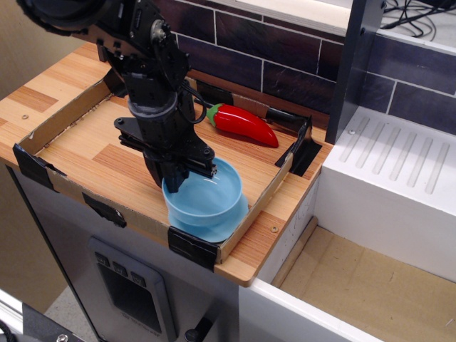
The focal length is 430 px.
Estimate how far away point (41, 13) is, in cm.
22.1
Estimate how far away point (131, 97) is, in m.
0.333
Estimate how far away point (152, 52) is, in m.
0.289
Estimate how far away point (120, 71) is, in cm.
32.6
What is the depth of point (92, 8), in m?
0.214
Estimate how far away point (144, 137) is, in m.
0.373
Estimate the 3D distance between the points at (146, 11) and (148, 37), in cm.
1.6
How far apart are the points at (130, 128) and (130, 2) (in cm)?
14.8
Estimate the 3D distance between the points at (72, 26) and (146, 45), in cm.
6.5
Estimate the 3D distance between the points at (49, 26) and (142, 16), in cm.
5.4
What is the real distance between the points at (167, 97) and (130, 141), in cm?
8.7
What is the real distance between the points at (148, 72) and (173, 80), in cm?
1.9
